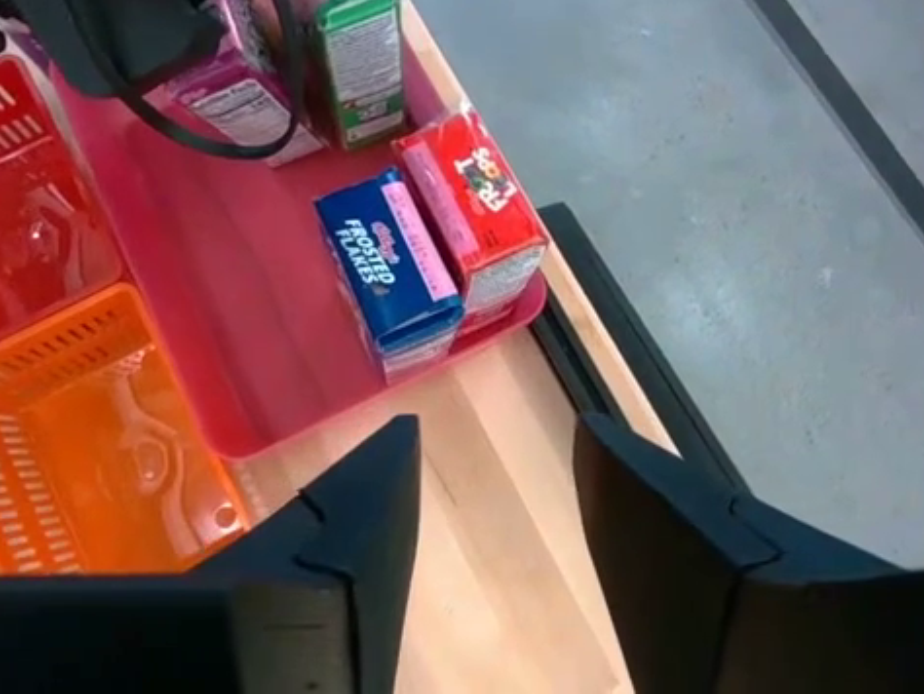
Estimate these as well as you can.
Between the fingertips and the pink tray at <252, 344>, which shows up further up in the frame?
The pink tray at <252, 344>.
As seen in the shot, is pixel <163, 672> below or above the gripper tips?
Below.
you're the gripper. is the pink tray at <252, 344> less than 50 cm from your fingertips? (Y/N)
Y.
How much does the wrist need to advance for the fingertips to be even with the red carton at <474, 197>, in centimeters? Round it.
17
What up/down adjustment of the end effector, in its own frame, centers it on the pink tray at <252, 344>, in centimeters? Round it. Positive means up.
-8
